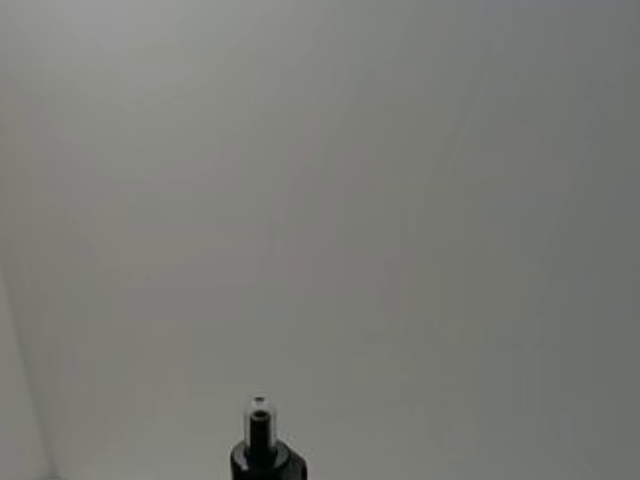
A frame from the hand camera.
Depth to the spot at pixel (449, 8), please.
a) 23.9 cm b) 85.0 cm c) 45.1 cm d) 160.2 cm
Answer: c
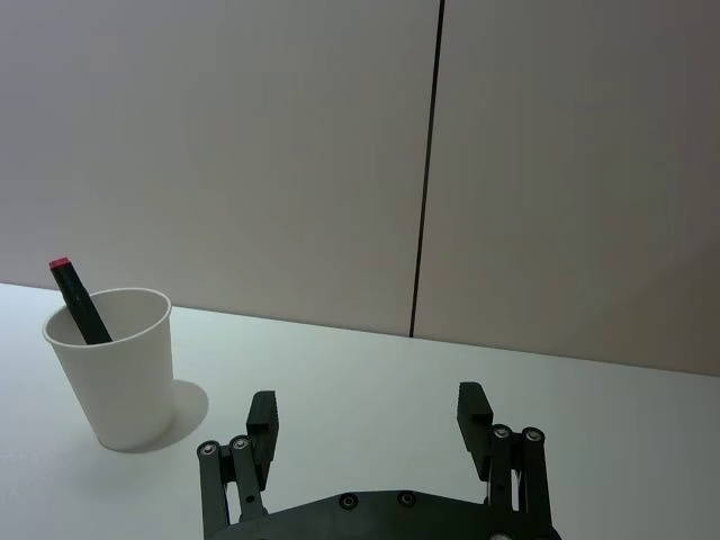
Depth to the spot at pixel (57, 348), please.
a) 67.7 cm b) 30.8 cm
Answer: b
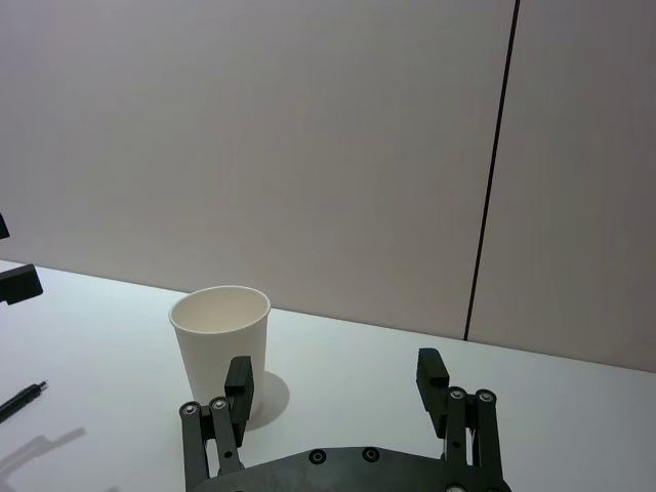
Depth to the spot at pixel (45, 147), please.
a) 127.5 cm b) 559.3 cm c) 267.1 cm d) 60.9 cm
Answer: d
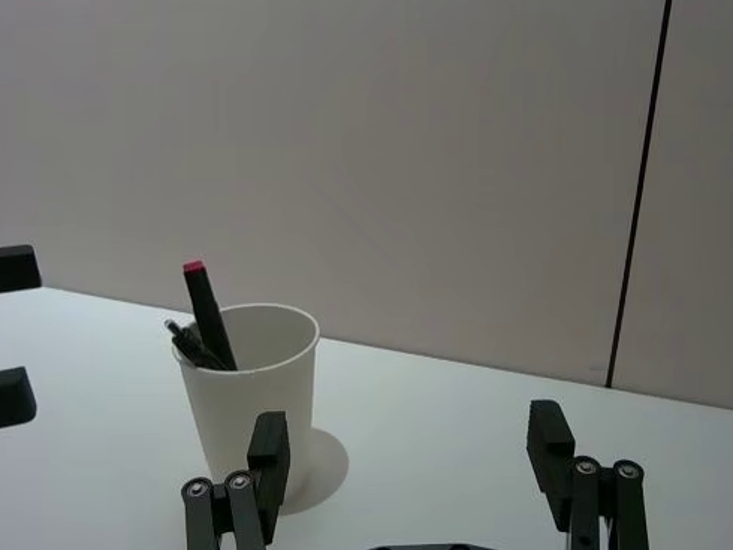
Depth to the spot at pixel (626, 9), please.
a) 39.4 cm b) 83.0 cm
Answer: a
